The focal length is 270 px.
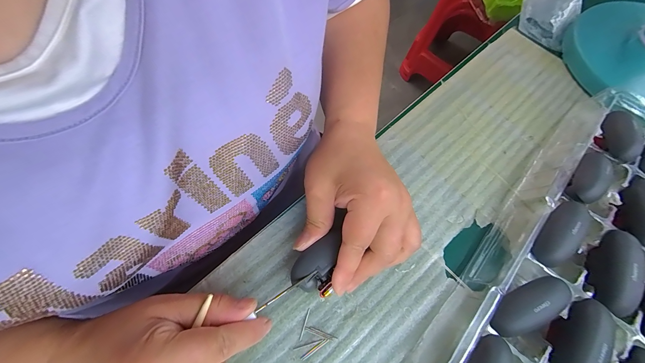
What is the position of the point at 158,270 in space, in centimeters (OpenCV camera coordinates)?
(-12.8, 6.9, 21.2)

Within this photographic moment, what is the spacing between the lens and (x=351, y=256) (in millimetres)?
208

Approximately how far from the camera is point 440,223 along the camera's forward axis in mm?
263

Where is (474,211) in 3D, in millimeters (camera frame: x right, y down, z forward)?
(149, 29, 269)

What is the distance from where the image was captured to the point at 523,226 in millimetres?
264

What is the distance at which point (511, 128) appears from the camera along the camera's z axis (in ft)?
1.01

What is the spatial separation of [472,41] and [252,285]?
4.751ft

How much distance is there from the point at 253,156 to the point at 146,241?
0.09 meters

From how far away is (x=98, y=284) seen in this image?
6.46 inches

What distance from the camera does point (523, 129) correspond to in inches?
12.16

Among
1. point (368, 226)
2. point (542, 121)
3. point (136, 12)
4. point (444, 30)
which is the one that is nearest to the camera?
point (136, 12)

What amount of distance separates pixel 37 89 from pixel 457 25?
5.159 ft

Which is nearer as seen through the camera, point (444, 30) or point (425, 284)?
point (425, 284)

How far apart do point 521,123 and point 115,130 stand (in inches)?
14.89

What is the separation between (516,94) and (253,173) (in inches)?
12.72

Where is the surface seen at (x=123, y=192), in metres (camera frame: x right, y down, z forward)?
(-0.109, 0.006, 0.149)

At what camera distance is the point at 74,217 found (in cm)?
14.1

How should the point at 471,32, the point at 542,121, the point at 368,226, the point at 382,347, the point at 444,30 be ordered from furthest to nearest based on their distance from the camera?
the point at 444,30 → the point at 471,32 → the point at 542,121 → the point at 382,347 → the point at 368,226

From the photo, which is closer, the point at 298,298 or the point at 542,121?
the point at 298,298

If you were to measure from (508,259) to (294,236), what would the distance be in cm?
20.1

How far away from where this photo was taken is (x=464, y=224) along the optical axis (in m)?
0.26

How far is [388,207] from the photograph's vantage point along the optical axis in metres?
0.20
